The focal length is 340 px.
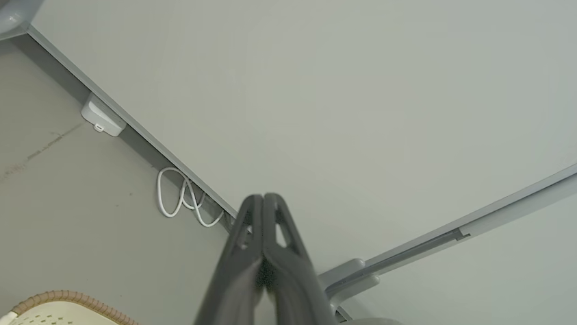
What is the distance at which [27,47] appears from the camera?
714 mm

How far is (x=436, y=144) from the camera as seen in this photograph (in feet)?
2.403

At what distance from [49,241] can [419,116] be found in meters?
0.722

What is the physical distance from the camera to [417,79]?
0.663m

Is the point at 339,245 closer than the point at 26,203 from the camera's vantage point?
No

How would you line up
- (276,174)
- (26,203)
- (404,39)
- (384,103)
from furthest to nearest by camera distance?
(276,174) > (384,103) > (404,39) > (26,203)

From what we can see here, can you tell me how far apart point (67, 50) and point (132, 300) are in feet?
1.705

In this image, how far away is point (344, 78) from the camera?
2.203 ft

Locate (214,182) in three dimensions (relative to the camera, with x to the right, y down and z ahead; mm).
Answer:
(-180, 48, 821)

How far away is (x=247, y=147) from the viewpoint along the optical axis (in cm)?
76.5

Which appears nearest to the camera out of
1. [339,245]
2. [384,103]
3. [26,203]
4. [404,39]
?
[26,203]

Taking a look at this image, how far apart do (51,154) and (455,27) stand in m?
0.781

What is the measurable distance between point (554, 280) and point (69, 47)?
1325 mm

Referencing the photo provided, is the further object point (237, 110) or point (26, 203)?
point (237, 110)

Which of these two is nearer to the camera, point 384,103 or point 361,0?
point 361,0

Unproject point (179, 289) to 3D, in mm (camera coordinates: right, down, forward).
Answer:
(-229, 267, 687)

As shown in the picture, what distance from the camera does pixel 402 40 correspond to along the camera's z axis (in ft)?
2.061

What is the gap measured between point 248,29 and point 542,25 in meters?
0.517

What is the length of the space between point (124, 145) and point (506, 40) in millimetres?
819

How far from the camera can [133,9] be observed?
0.627 meters

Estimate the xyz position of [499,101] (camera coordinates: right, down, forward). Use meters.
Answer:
(0.413, -0.118, 0.675)

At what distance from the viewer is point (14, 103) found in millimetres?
617

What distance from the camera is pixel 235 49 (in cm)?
65.4
